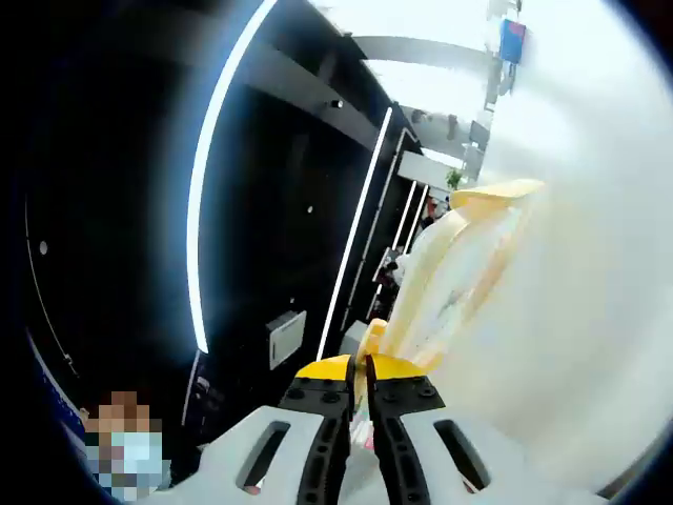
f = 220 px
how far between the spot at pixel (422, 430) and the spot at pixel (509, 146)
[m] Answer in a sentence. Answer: I'd say 0.597 m.
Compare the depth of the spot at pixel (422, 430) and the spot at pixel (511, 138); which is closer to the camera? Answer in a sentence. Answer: The spot at pixel (422, 430) is the nearer one.
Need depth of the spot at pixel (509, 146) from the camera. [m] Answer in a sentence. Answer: The camera is 0.407 m from the spot at pixel (509, 146).
